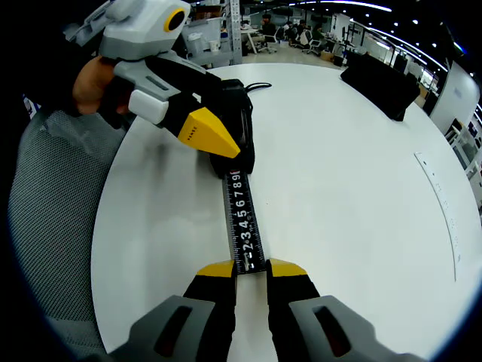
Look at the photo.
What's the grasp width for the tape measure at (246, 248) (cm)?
I'd estimate 2.4 centimeters.
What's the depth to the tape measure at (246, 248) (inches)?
Depth: 4.6 inches.
